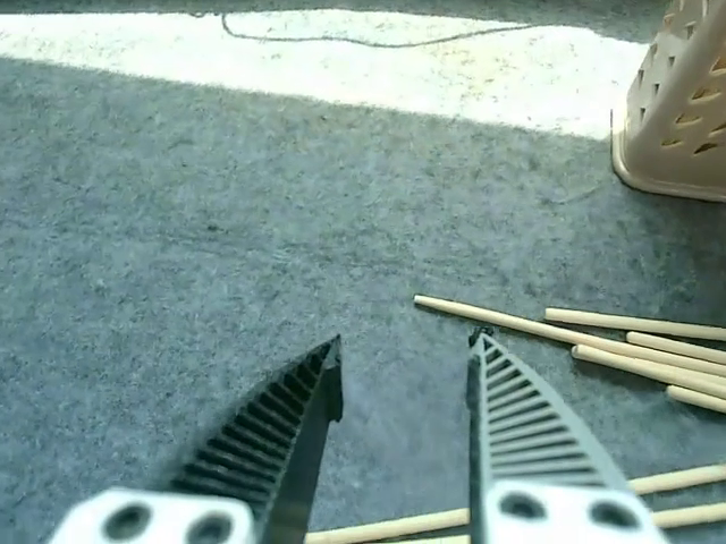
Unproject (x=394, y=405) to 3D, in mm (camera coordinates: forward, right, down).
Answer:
(224, 14, 59)

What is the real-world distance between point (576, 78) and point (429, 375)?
203 millimetres

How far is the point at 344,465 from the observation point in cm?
21.4

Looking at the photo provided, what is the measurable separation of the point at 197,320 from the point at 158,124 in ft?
0.44

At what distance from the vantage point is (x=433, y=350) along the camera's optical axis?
0.23 meters

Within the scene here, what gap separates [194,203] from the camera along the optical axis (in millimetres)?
279

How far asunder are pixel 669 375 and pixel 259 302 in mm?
186

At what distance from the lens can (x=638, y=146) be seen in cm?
25.4

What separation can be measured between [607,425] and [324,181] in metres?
0.18

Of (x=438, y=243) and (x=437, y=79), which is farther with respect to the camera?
(x=437, y=79)

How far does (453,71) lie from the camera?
1.024 feet

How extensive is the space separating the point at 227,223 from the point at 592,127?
208 millimetres

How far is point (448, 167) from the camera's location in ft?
0.92

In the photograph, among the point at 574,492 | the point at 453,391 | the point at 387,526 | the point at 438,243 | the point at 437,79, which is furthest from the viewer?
the point at 437,79

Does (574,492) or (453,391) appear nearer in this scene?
(574,492)

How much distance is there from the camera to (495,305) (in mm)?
242

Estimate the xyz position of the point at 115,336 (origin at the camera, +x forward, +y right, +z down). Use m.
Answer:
(0.246, -0.118, 0.031)

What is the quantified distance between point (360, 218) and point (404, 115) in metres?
0.07

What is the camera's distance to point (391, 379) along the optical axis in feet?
0.75

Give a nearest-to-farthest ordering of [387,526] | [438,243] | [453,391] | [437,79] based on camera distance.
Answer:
1. [387,526]
2. [453,391]
3. [438,243]
4. [437,79]

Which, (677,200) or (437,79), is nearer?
(677,200)

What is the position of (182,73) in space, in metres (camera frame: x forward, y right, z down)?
(0.325, -0.114, -0.125)

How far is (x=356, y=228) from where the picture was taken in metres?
0.27
